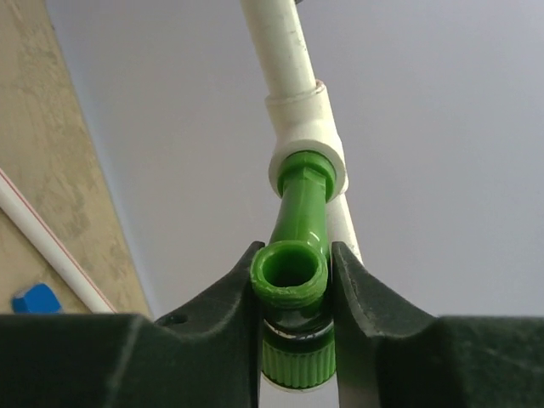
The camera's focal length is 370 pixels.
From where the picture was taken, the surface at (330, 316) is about 113 millimetres away.
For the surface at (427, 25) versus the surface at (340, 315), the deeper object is the surface at (427, 25).
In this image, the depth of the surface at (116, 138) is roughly 685 millimetres.
